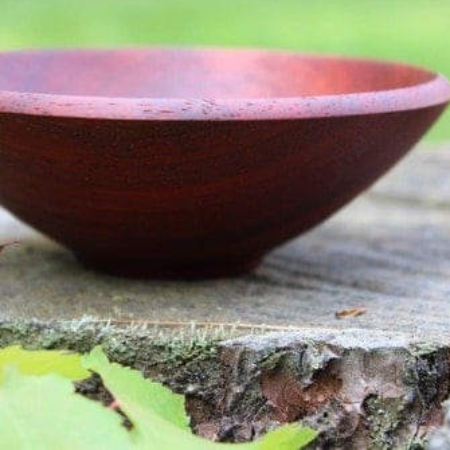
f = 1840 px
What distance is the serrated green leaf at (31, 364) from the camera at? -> about 450 millimetres
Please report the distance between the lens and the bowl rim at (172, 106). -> about 497 millimetres
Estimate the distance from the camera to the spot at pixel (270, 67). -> about 641 millimetres
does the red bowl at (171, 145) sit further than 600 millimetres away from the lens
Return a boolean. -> false
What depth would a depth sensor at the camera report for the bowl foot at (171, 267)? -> about 561 millimetres
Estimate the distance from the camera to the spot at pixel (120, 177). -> about 515 millimetres
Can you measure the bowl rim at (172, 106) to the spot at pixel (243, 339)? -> about 66 millimetres
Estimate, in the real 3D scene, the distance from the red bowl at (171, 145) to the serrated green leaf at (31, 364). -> about 84 millimetres
